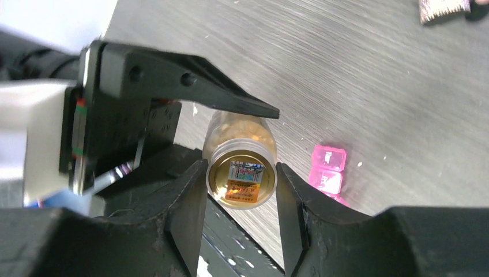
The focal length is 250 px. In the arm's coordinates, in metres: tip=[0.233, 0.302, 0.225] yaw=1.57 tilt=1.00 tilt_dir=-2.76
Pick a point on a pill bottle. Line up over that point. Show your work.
Pill bottle: at (240, 145)
Where the gripper would land: (240, 167)
Offset right in the image ≈ 0.007 m
Offset up in the image ≈ 0.013 m
Image right, in the arm's axes = (cos(yaw), sin(yaw)) = (cos(1.57), sin(1.57)) = (0.001, 1.000)
Image up, in the arm's axes = (-sin(yaw), cos(yaw)) = (-1.000, 0.001)
Move = offset right × image right + offset up × image up = 0.007 × (0.001, 1.000) + 0.013 × (-1.000, 0.001) = (-0.013, 0.007) m
New position = tip + move = (0.233, 0.302) + (-0.013, 0.007) = (0.220, 0.309) m
Length of the move = √((-0.013)² + 0.007²) = 0.015 m
Lined up already (within 0.02 m)? 0.015 < 0.02, so yes
